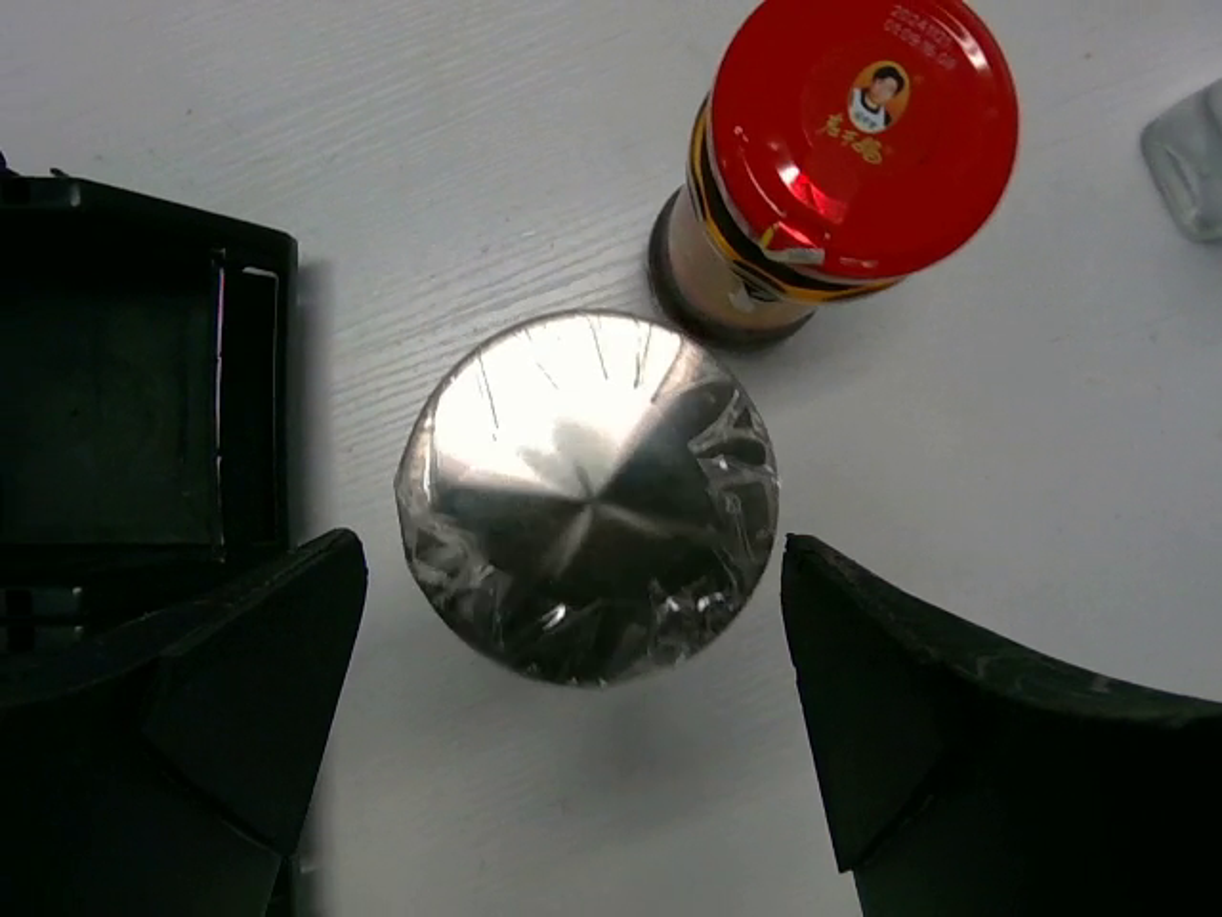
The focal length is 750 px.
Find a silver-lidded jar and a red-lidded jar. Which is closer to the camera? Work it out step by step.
Silver-lidded jar: at (587, 476), depth ≈ 13.0 cm
Red-lidded jar: at (854, 134), depth ≈ 15.3 cm
Comparison: 13.0 < 15.3
Answer: silver-lidded jar
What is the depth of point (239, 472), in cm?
24.2
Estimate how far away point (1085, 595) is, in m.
0.297
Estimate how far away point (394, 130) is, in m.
0.282
